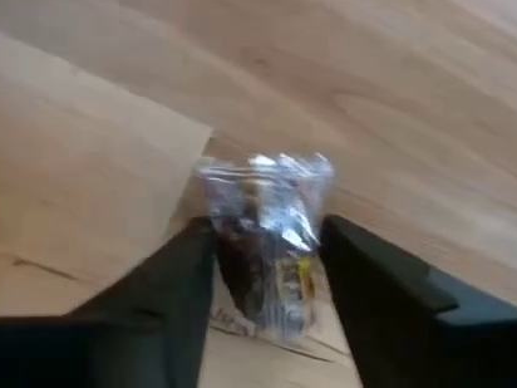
Distance from the end of the fingers to the tiny brown wrapped candy near (265, 237), please. (in cm)
1.4 cm
